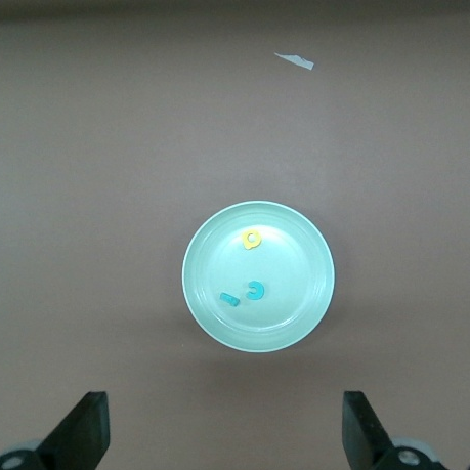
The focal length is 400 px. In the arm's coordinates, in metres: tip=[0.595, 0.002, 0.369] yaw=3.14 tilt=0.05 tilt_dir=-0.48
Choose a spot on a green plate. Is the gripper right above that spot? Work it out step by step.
Green plate: pixel (259, 273)
Going straight down, the gripper lands at: (258, 278)
Offset right in the image ≈ 0.002 m
Offset up in the image ≈ 0.007 m
Image right, in the arm's axes = (cos(yaw), sin(yaw)) = (cos(3.14), sin(3.14)) = (-1.000, 0.002)
Image up, in the arm's axes = (-sin(yaw), cos(yaw)) = (-0.002, -1.000)
Move = offset right × image right + offset up × image up = 0.002 × (-1.000, 0.002) + 0.007 × (-0.002, -1.000) = (-0.002, -0.007) m
Goal = tip + move = (0.595, 0.002) + (-0.002, -0.007) = (0.593, -0.005) m
Length of the move = √((-0.002)² + (-0.007)²) = 0.007 m
Lined up (within 0.02 m)? 0.007 < 0.02, so yes
